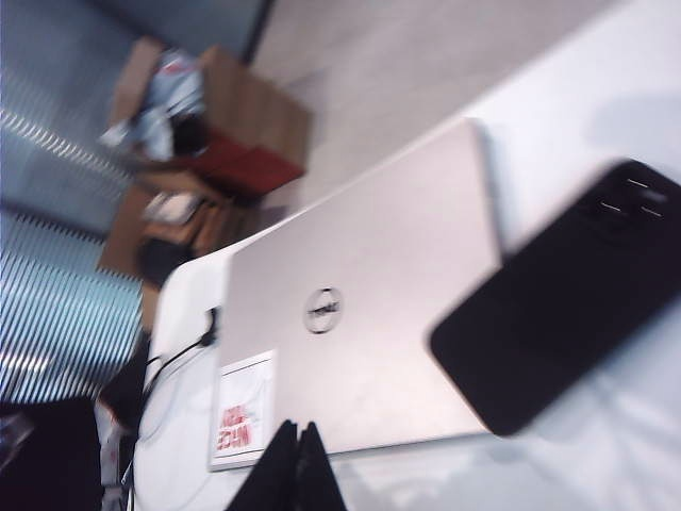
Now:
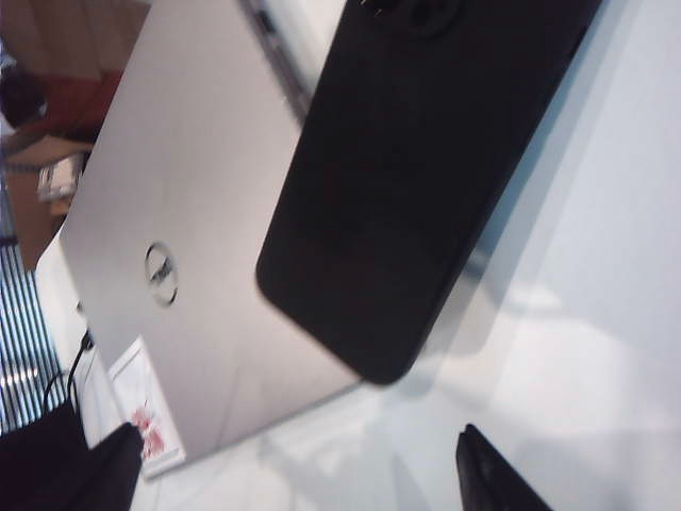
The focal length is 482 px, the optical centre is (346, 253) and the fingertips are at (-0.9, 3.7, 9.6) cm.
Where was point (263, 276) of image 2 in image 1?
[436, 335]
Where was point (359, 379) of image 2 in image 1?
[482, 426]
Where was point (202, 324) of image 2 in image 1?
[345, 356]
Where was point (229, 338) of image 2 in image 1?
[365, 373]
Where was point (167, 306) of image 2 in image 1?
[316, 334]
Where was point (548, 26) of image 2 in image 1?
out of view
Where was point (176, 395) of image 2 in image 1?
[286, 403]
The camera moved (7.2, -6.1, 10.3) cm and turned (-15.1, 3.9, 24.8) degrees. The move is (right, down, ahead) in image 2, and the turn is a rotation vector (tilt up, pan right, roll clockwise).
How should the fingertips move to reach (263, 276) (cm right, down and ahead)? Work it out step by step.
Same point in image 1: (436, 335)
Lens distortion: small
With the camera's turn undone = (436, 335) rotated by (15.1, -3.9, -24.8) degrees = (402, 173)
Shift in x = 402 − 263 = 139 px
Pixels from centre = 402 − 346 = 56 px
Depth = (focal length × move right − pixels from centre × move ahead) ÷ shift = (482 × 7.2 − 56 × 10.3) ÷ 139 = (3470.4 − 576.8) ÷ 139 = 2893.6 ÷ 139 = 20.8 cm
Right of the camera = (x − centre x) × depth ÷ focal length = (263 − 346) × 20.8 ÷ 482 = -3.6 cm
Down from the camera = (y − centre y) × depth ÷ focal length = (276 − 253) × 20.8 ÷ 482 = 1.0 cm
Offset = (right, down, depth) − fingertips = (-3.6, 1.0, 20.8) − (-0.9, 3.7, 9.6) = (-2.7, -2.7, 11.2) cm
Between the fingers? no
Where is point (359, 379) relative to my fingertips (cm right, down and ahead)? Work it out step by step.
Same point in image 1: (482, 426)
Lens distortion: small
With the camera's turn undone = (482, 426) rotated by (15.1, -3.9, -24.8) degrees = (473, 233)
Shift in y = 233 − 379 = -146 px
Pixels from centre = 233 − 253 = -20 px
Depth = (focal length × move down − pixels from centre × move ahead) ÷ shift = (482 × (-6.1) − (-20) × 10.3) ÷ (-146) = (-2940.2 − (-206)) ÷ (-146) = -2734.2 ÷ (-146) = 18.7 cm
Right of the camera = (x − centre x) × depth ÷ focal length = (359 − 346) × 18.7 ÷ 482 = 0.5 cm
Down from the camera = (y − centre y) × depth ÷ focal length = (379 − 253) × 18.7 ÷ 482 = 4.9 cm
Offset = (right, down, depth) − fingertips = (0.5, 4.9, 18.7) − (-0.9, 3.7, 9.6) = (1.4, 1.2, 9.1) cm
Between the fingers? no
